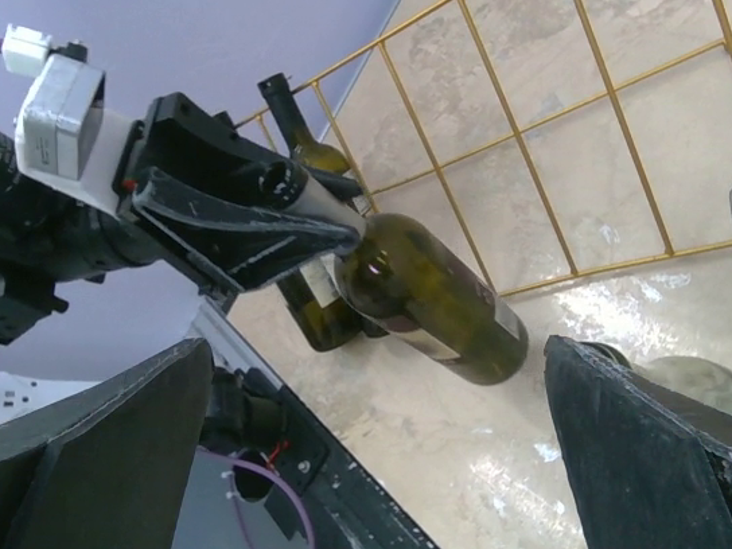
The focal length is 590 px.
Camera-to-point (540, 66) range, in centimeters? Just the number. 66.9
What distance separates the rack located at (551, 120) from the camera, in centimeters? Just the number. 63.5
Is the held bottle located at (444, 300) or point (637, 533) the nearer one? point (637, 533)
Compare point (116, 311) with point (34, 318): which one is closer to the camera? point (34, 318)
